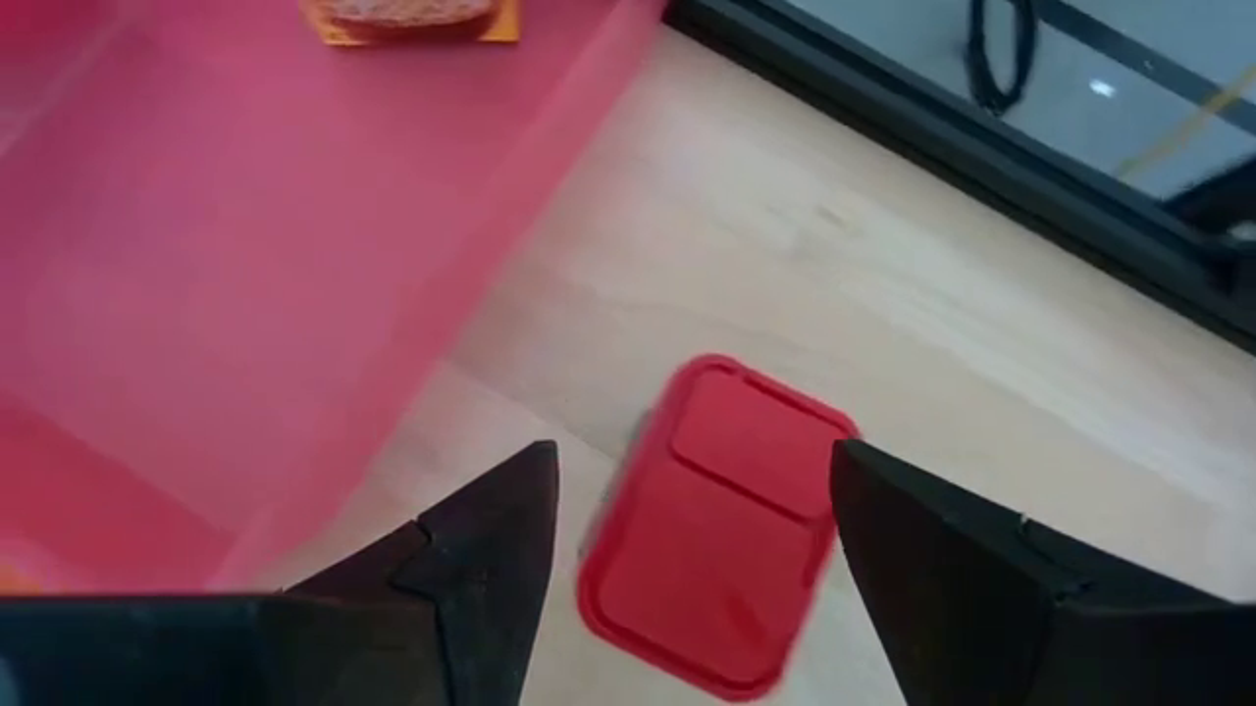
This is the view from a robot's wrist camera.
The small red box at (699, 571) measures 5 cm across.
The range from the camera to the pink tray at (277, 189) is 23 cm.
